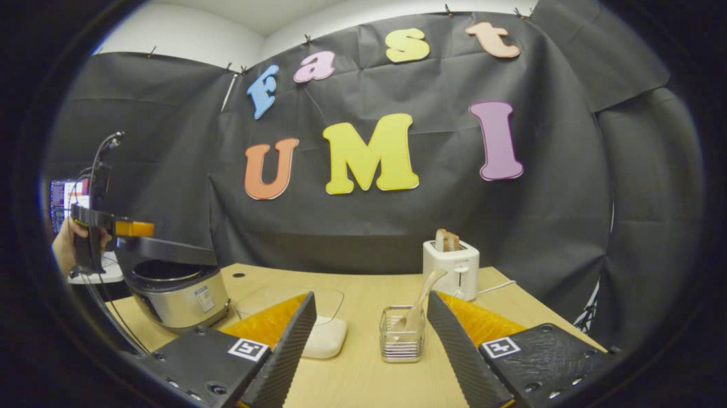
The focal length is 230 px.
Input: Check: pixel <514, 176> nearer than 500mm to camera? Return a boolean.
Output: false
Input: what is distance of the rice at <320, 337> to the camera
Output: approximately 342mm
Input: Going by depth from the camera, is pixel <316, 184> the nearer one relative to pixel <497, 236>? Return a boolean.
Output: false
